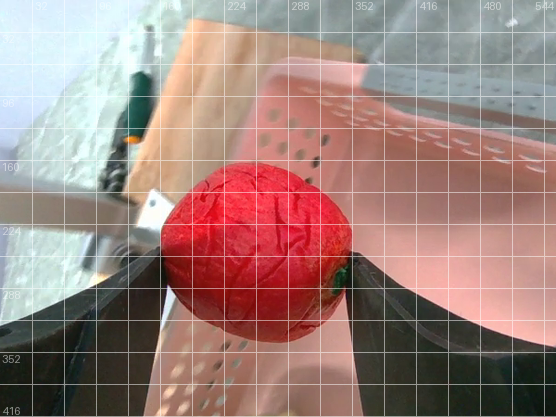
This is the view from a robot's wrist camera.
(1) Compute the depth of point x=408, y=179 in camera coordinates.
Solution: I'd estimate 0.237 m.
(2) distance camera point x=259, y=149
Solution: I'd say 0.226 m.
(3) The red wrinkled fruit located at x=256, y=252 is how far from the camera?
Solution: Maybe 0.121 m.
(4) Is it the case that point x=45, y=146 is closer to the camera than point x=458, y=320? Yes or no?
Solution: no
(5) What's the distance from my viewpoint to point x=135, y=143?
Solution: Its depth is about 0.443 m.
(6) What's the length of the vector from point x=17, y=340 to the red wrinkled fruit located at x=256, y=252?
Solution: It's about 0.067 m.
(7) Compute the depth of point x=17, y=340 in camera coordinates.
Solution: Roughly 0.067 m.
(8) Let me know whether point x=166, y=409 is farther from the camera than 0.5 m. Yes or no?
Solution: no
